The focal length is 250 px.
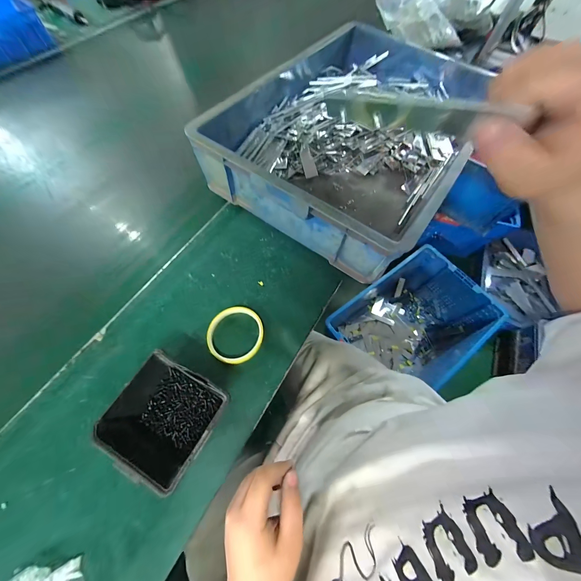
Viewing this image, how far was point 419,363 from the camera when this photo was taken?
109.5cm

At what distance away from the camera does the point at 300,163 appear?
21.88 inches

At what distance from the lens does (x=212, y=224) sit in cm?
49.7

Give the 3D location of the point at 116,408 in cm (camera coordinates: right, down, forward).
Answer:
(-22.3, 15.2, 31.6)

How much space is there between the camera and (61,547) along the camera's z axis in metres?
0.292

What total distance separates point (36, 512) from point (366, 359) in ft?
1.830

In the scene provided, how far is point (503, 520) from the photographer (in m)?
0.160

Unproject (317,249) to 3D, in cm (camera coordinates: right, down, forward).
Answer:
(5.0, -7.6, 45.9)

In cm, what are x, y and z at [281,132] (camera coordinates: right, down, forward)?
(-2.0, -35.1, 54.9)

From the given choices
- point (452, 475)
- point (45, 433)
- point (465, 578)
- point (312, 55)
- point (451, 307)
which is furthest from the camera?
point (451, 307)

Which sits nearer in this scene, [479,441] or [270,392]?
[479,441]

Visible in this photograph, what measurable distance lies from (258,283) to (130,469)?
0.978 feet

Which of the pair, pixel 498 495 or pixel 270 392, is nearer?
pixel 498 495

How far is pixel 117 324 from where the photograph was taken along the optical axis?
15.67 inches

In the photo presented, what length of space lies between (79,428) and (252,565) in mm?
282

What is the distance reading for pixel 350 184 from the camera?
56.7 cm

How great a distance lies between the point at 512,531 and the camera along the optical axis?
15.4 centimetres

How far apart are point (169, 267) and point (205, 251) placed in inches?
2.73

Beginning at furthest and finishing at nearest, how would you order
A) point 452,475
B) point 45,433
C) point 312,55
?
1. point 312,55
2. point 45,433
3. point 452,475

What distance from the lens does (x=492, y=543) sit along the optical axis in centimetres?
15.9

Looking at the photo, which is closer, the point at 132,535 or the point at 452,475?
the point at 452,475

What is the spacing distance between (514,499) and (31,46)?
4.505 feet

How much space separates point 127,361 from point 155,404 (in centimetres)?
8.8
